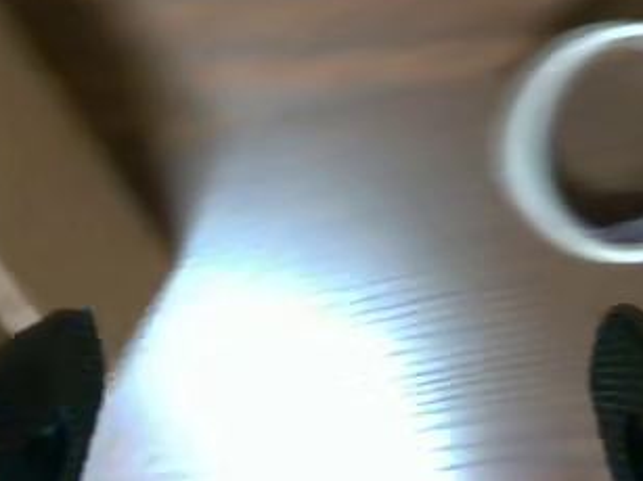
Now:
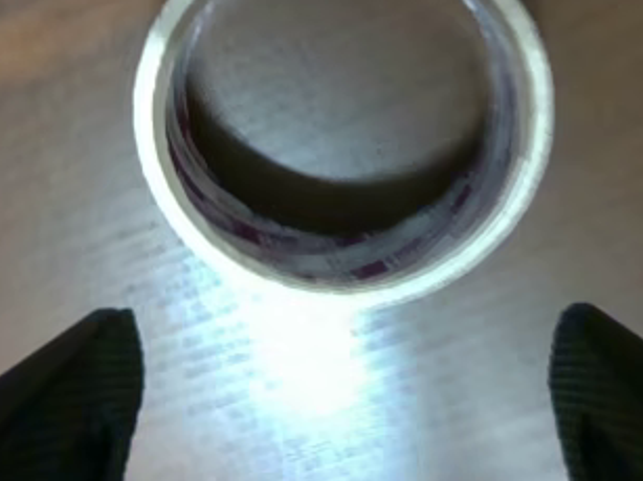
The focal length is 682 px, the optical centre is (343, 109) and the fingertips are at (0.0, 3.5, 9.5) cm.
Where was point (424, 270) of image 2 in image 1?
out of view
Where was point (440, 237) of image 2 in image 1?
out of view
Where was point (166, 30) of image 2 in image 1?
[548, 84]
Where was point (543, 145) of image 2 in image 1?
out of view
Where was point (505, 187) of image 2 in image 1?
out of view
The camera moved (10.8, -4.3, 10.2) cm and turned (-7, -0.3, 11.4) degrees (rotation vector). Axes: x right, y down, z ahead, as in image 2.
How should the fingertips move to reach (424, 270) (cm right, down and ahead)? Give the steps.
In image 1: out of view, so can't triangulate
Estimated depth ~ 16.2 cm
Right of the camera = (x - centre x) * depth / focal length = (424 - 343) * 16.2 / 682 = 1.9 cm
Down from the camera = (y - centre y) * depth / focal length = (270 - 109) * 16.2 / 682 = 3.8 cm
Offset = (right, down, depth) - fingertips = (1.9, 3.8, 16.2) - (0.0, 3.5, 9.5) = (1.9, 0.3, 6.7) cm
Would the fingertips close on that exact spot? no
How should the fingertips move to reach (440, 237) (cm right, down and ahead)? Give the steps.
In image 1: out of view, so can't triangulate
Estimated depth ~ 16.9 cm
Right of the camera = (x - centre x) * depth / focal length = (440 - 343) * 16.9 / 682 = 2.4 cm
Down from the camera = (y - centre y) * depth / focal length = (237 - 109) * 16.9 / 682 = 3.2 cm
Offset = (right, down, depth) - fingertips = (2.4, 3.2, 16.9) - (0.0, 3.5, 9.5) = (2.4, -0.3, 7.4) cm
Would the fingertips close on that exact spot? no
